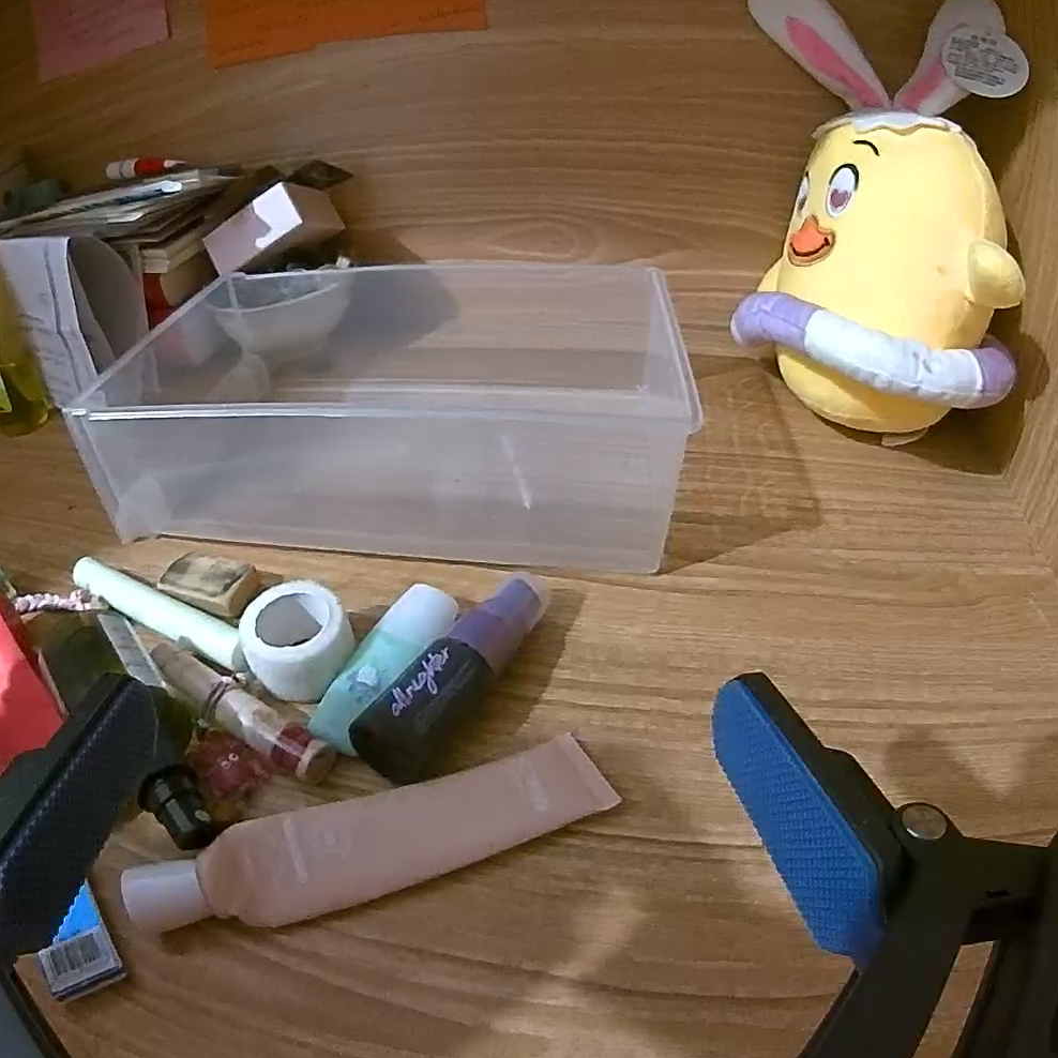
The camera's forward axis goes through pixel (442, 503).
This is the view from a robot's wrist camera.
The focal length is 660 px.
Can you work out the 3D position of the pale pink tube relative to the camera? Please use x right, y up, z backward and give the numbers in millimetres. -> (-38, -104, -164)
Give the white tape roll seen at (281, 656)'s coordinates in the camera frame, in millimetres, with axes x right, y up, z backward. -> (-51, -53, -213)
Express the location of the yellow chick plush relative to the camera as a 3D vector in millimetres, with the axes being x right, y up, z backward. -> (210, 98, -242)
